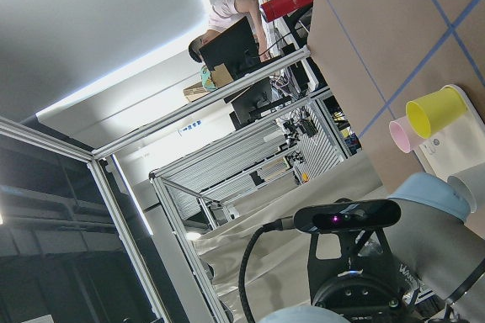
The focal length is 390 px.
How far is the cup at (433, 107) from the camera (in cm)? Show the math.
Actual size ≈ 6.5 cm
Endpoints: (425, 95), (445, 125)
Size in pixels = √((445 - 425)² + (125 - 95)²) = 36 px
Depth = focal length × actual size / size in pixels = 390 × 6.5 / 36 = 70.4 cm
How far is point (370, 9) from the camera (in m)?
0.869
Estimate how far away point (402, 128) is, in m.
0.796
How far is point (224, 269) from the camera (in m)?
1.951
